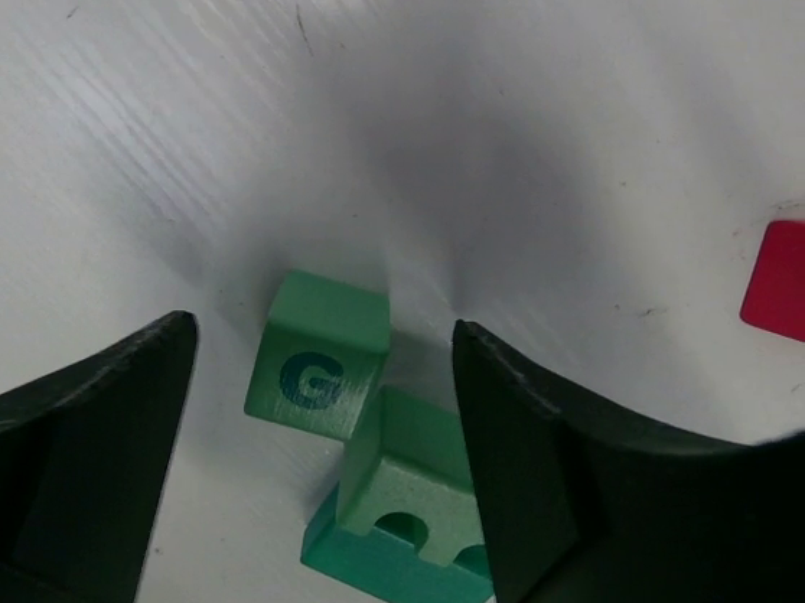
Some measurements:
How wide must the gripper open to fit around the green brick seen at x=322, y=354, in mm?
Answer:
29 mm
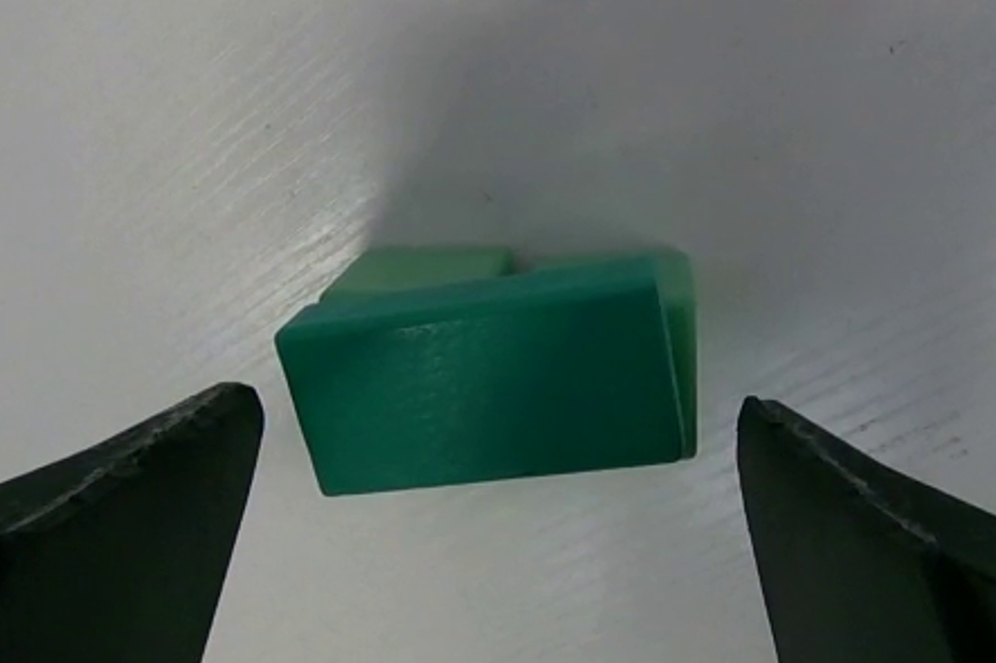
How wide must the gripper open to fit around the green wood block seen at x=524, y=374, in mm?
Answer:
32 mm
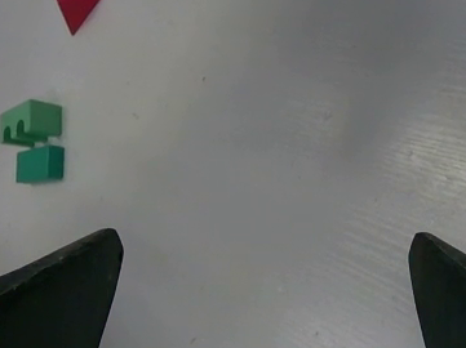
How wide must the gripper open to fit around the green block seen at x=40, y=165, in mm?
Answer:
31 mm
